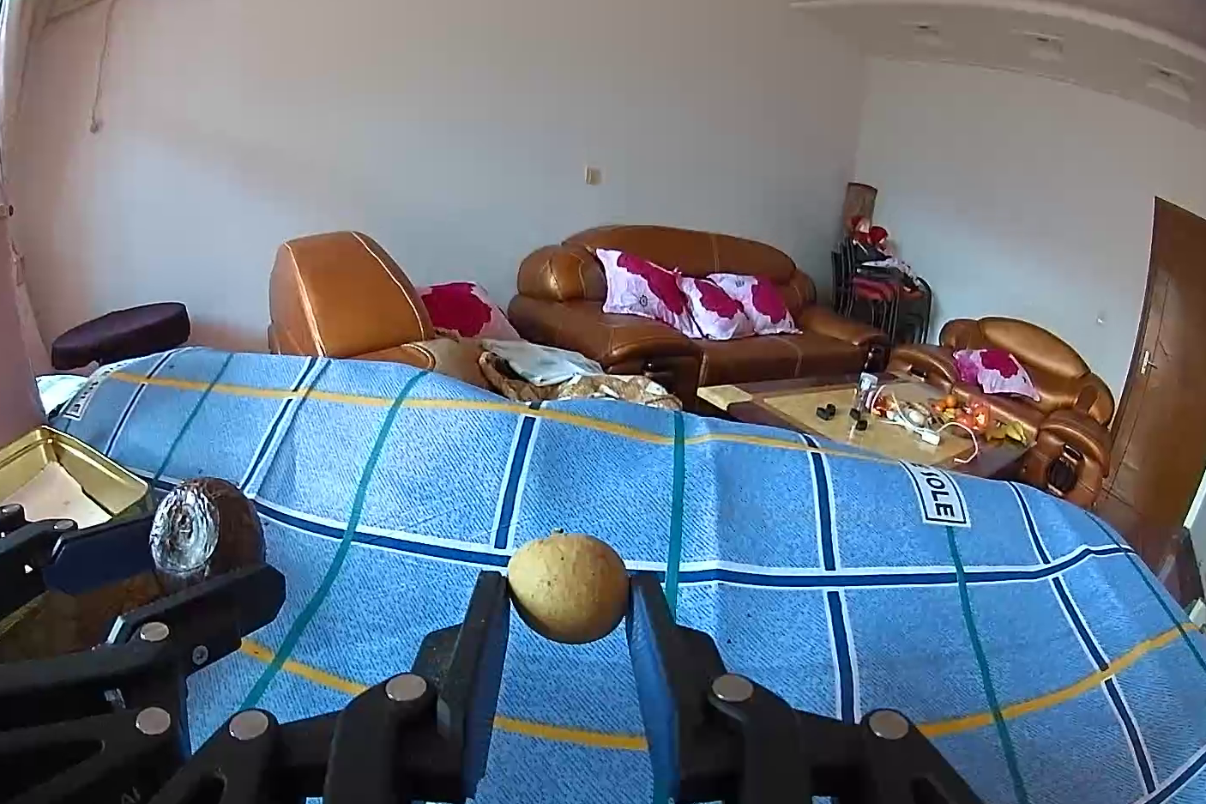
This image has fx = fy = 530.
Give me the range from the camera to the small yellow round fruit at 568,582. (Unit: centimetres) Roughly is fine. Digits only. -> 11
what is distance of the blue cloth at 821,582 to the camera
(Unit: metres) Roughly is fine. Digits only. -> 0.22
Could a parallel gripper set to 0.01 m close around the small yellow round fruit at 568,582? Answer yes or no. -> No.
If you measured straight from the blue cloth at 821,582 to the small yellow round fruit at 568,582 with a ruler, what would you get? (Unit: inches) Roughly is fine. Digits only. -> 6
